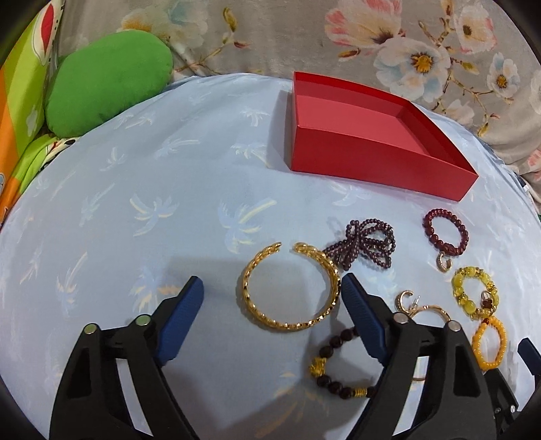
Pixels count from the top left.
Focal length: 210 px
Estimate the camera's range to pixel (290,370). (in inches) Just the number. 3.6
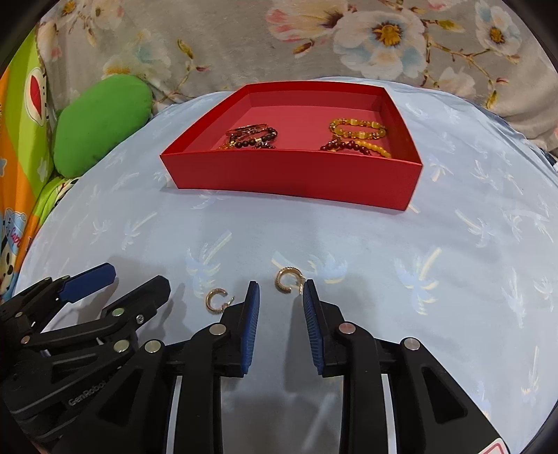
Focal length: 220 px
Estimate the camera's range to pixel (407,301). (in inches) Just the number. 4.7
